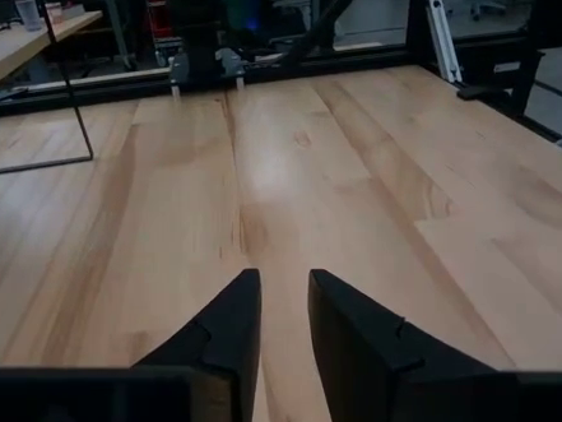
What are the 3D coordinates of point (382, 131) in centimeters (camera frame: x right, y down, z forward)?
(12.2, -9.5, 50.9)

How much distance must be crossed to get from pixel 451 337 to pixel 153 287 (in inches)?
8.03

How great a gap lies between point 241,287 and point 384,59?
28.75 inches

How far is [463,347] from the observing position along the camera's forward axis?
0.247m

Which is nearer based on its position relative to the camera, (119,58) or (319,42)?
(319,42)

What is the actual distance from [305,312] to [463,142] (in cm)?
31.2

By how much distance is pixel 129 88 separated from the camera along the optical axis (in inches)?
26.95

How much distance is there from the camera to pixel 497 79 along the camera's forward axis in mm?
778

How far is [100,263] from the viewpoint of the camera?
32.5cm

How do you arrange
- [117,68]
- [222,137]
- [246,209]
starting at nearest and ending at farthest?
[246,209] < [222,137] < [117,68]

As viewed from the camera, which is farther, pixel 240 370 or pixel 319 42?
pixel 319 42

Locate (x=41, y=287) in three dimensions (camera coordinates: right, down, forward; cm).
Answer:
(-18.5, 5.9, 30.5)

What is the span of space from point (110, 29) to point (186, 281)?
4.422 meters

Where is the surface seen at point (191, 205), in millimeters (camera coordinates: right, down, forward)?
(-86, -5, 392)

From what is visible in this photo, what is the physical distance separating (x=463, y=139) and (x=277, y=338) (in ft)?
1.128

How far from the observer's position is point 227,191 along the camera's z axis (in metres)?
0.412

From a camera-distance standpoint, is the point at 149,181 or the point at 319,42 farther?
the point at 319,42

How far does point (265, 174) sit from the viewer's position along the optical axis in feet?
1.437

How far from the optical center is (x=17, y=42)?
0.384 meters

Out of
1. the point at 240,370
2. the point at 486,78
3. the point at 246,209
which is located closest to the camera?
the point at 240,370

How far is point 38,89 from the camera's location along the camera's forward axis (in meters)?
0.714

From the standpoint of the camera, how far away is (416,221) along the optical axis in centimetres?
35.4

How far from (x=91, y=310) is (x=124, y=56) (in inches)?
171.45
